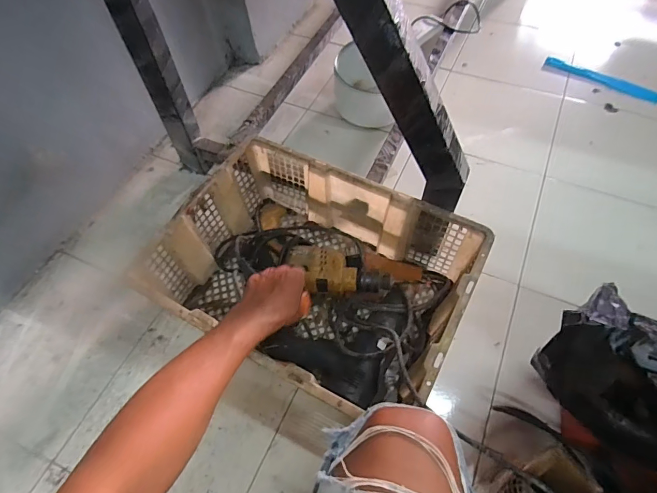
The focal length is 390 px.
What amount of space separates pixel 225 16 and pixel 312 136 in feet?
1.272

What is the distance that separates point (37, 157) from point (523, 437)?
97.1 cm

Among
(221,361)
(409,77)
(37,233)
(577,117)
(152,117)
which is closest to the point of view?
(221,361)

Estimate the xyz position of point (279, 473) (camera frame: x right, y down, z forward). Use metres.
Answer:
(-0.075, 0.347, 0.601)

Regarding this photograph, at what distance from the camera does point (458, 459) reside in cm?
38.2

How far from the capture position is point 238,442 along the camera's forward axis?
617 mm

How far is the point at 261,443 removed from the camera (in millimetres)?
620

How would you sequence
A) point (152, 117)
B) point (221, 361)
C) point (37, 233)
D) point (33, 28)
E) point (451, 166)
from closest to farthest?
point (221, 361) < point (451, 166) < point (33, 28) < point (37, 233) < point (152, 117)

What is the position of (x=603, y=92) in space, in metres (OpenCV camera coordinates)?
(0.714, -0.399, 1.020)

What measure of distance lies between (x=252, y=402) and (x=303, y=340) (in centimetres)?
13.2

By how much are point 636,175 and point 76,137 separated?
1.185 metres

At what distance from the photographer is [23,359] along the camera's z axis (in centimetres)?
70.0

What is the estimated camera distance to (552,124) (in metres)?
0.979

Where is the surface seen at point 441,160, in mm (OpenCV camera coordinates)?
(168, -128, 586)

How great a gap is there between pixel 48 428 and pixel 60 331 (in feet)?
0.555

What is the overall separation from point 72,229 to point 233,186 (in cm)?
39.0

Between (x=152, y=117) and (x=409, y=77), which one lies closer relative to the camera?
(x=409, y=77)

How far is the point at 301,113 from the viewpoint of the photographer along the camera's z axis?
3.326 feet

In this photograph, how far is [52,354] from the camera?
0.708m

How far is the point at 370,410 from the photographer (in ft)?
1.389

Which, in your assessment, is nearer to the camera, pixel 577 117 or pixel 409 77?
pixel 409 77

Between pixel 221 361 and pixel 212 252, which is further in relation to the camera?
pixel 212 252

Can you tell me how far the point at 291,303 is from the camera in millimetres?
500
